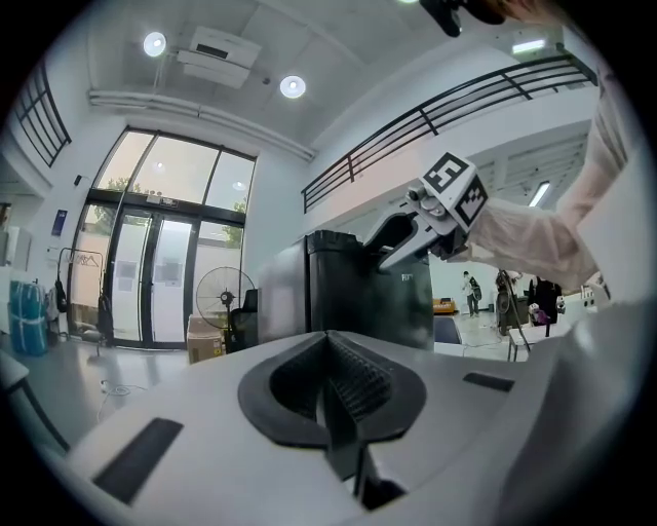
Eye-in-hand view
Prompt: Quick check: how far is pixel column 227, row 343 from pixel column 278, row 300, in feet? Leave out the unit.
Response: 9.5

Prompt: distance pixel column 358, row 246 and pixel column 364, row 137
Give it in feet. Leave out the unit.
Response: 12.3

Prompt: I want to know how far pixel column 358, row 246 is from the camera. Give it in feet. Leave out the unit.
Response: 0.9

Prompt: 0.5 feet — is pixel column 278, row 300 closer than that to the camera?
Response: No

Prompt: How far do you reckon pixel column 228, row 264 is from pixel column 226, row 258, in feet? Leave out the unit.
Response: 0.5

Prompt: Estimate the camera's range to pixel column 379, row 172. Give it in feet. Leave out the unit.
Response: 7.6

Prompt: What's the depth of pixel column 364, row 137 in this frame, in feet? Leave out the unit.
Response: 9.3

